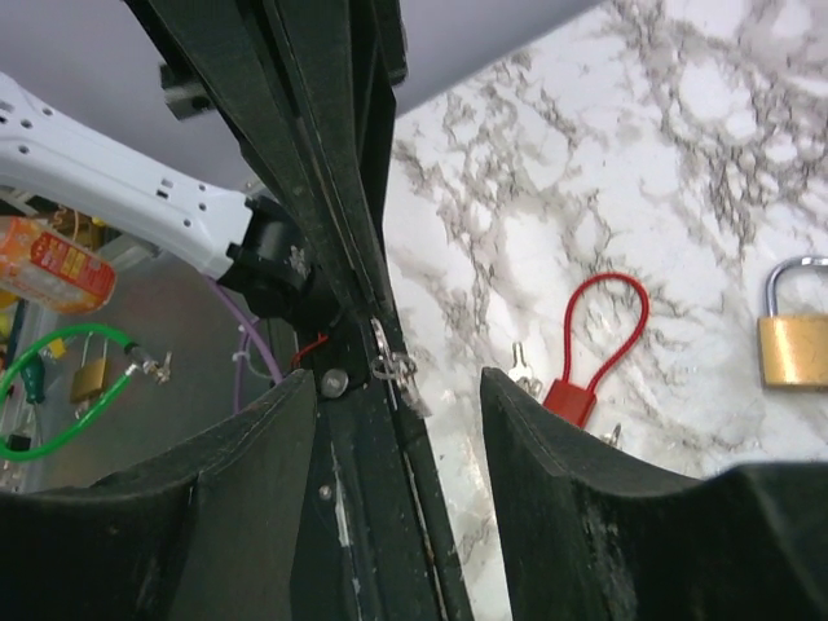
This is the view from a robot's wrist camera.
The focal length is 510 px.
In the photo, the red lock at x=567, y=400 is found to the right of the gripper.
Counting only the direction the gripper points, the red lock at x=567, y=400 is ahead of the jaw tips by 11 centimetres.
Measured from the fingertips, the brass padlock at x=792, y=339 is 32 centimetres away.
